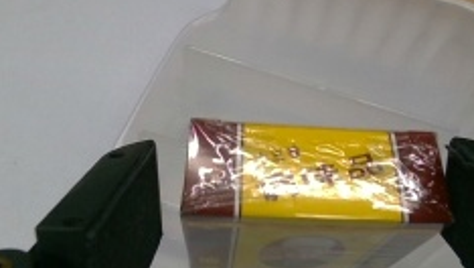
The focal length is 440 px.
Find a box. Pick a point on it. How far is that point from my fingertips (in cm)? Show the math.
Where the fingertips would meet: at (299, 161), depth ≈ 11.2 cm
Box: at (314, 202), depth ≈ 9.5 cm
Forward = object depth - fingertip depth = 9.5 - 11.2 = -1.7 cm
Right of the fingertips ≈ 0.2 cm
Down from the fingertips ≈ 0.8 cm
Total distance = √(forward² + right² + down²) = √((-1.7)² + 0.2² + 0.8²) = 1.9 cm
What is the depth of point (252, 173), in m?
0.10
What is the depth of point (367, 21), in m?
0.20
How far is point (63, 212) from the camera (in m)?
0.07
